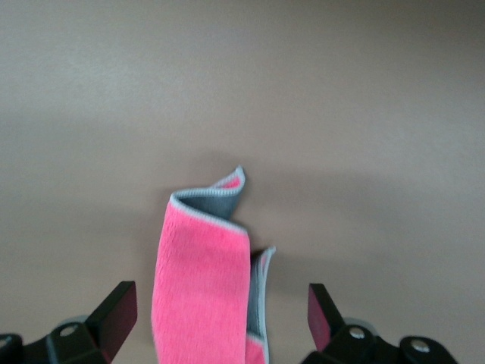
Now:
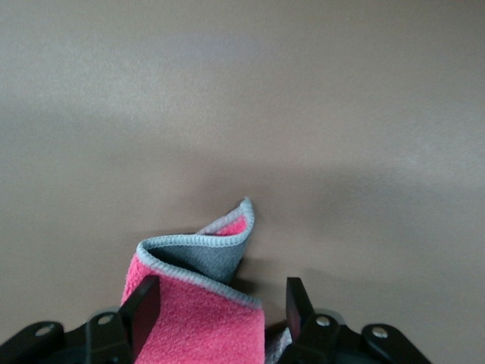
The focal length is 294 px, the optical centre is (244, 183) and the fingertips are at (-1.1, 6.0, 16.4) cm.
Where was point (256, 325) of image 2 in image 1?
[244, 245]
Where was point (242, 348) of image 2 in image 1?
[235, 259]
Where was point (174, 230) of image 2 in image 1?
[193, 186]
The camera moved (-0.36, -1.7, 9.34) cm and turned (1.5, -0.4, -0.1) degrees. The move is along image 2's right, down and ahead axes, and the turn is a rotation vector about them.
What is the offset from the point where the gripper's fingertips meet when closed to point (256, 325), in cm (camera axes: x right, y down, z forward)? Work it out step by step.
Match in image 1: (244, 245)
Lens distortion: small
Corrected for the turn = (244, 245) rotated by (-1.5, 0.4, 0.1) degrees = (246, 253)
Shift in y = 253 − 325 = -72 px
Pixels from centre = 253 − 183 = 70 px
Depth = (focal length × move down − pixels from centre × move ahead) ÷ shift = (294 × (-1.7) − 70 × 9.34) ÷ (-72) = (-499.8 − 653.8) ÷ (-72) = -1153.6 ÷ (-72) = 16.0 cm
Right of the camera = (x − centre x) × depth ÷ focal length = (256 − 244) × 16.0 ÷ 294 = 0.7 cm
Down from the camera = (y − centre y) × depth ÷ focal length = (325 − 183) × 16.0 ÷ 294 = 7.7 cm
Offset = (right, down, depth) − fingertips = (0.7, 7.7, 16.0) − (-1.1, 6.0, 16.4) = (1.8, 1.7, -0.4) cm
Between the fingers? no
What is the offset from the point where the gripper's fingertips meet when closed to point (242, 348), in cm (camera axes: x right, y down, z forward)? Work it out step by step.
Match in image 1: (235, 259)
Lens distortion: small
Corrected for the turn = (235, 259) rotated by (-1.5, 0.4, 0.1) degrees = (237, 267)
Shift in y = 267 − 348 = -81 px
Pixels from centre = 267 − 183 = 84 px
Depth = (focal length × move down − pixels from centre × move ahead) ÷ shift = (294 × (-1.7) − 84 × 9.34) ÷ (-81) = (-499.8 − 784.56) ÷ (-81) = -1284.36 ÷ (-81) = 15.9 cm
Right of the camera = (x − centre x) × depth ÷ focal length = (242 − 244) × 15.9 ÷ 294 = -0.1 cm
Down from the camera = (y − centre y) × depth ÷ focal length = (348 − 183) × 15.9 ÷ 294 = 8.9 cm
Offset = (right, down, depth) − fingertips = (-0.1, 8.9, 15.9) − (-1.1, 6.0, 16.4) = (1.0, 2.9, -0.5) cm
Between the fingers? no
